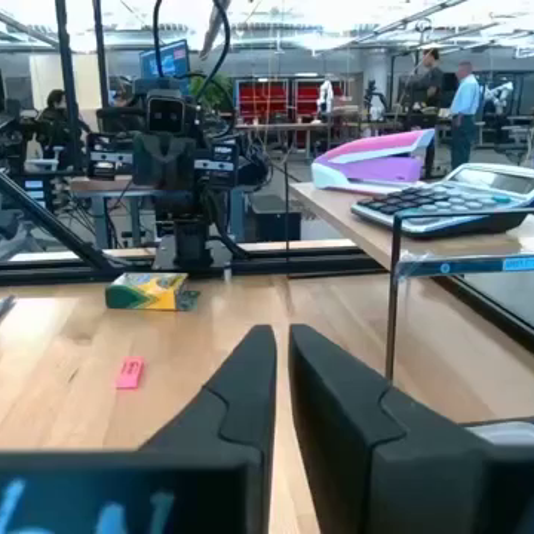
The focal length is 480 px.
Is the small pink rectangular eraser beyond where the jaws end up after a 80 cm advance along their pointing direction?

no

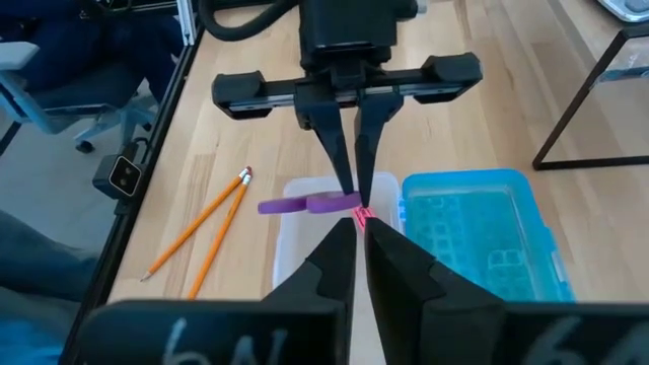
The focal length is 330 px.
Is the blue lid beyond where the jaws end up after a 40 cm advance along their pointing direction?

no

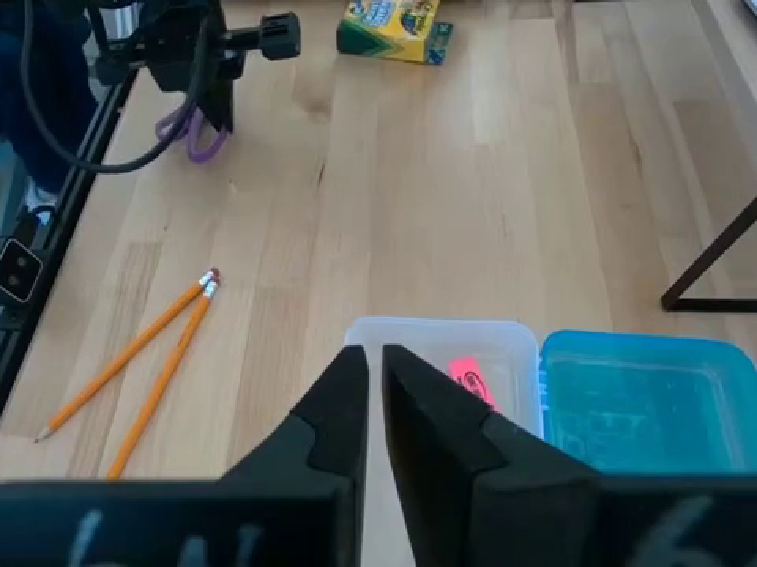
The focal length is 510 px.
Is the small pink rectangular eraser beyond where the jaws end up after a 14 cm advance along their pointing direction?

yes

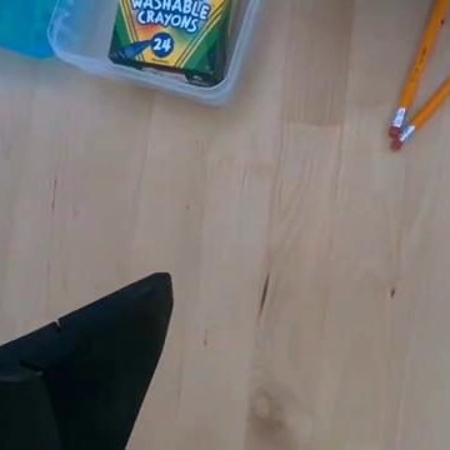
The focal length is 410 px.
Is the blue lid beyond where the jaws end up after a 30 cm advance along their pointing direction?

no

